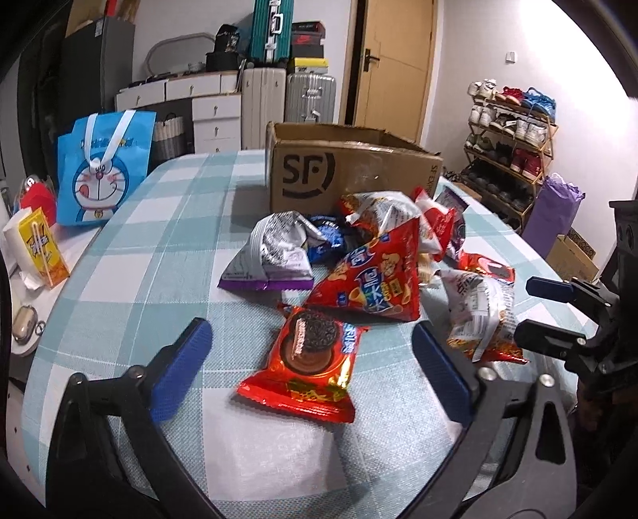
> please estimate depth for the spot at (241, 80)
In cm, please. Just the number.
173.7
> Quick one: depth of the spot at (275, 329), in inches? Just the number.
9.3
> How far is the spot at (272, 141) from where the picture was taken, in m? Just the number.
0.310
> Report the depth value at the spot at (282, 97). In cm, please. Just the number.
190.5
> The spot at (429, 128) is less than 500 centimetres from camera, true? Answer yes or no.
Yes.
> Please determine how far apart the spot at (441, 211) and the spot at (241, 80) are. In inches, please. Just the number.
86.0
